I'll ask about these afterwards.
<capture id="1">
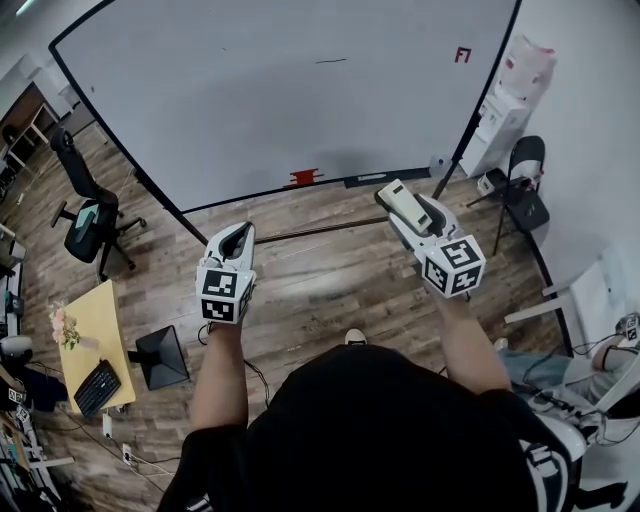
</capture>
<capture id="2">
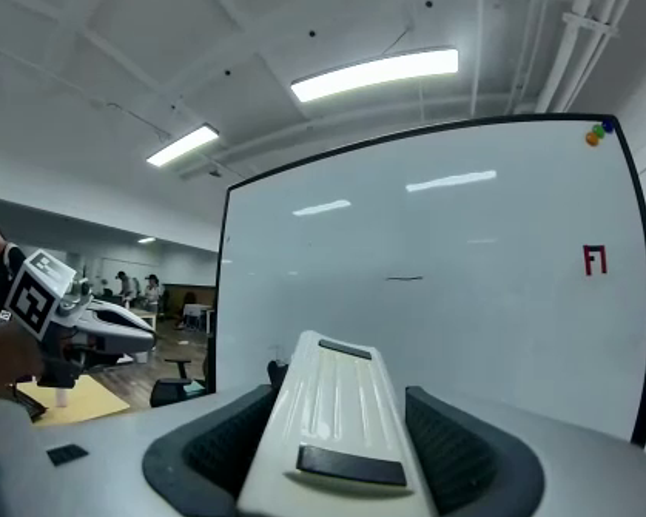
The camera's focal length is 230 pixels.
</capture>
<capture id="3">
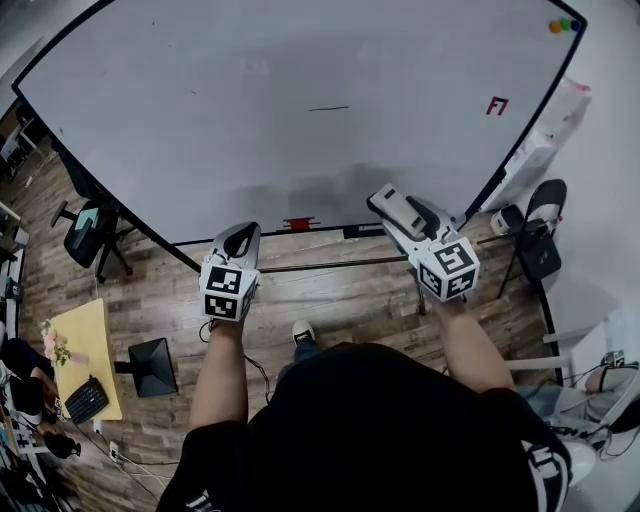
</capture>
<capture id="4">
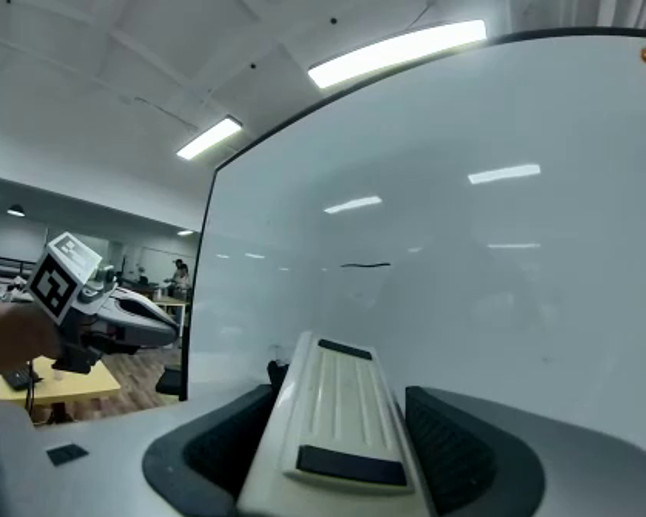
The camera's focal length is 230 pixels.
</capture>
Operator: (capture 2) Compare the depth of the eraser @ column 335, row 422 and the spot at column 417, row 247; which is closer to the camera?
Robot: Pretty sure it's the eraser @ column 335, row 422.
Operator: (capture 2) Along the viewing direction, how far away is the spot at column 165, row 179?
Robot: It's roughly 4.24 m from the lens.
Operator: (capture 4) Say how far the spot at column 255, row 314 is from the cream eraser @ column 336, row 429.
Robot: Around 0.44 m.
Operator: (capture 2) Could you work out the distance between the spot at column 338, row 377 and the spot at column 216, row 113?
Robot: It's about 3.90 m.
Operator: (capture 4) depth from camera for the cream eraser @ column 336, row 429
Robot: 0.06 m, roughly.
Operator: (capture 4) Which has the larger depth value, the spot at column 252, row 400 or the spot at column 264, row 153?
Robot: Looks like the spot at column 264, row 153.
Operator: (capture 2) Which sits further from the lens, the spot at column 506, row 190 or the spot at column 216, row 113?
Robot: Farther: the spot at column 216, row 113
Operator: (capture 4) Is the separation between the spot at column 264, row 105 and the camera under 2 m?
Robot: No
